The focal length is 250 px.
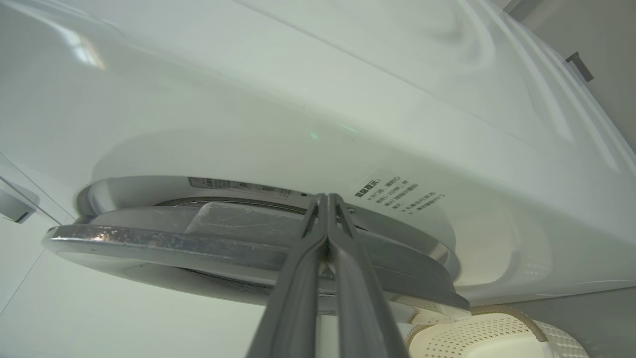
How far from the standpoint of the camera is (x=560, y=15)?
0.502 metres

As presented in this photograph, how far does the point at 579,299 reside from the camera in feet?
1.115

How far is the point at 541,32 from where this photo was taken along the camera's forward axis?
52.9cm

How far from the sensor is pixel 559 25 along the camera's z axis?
1.631ft
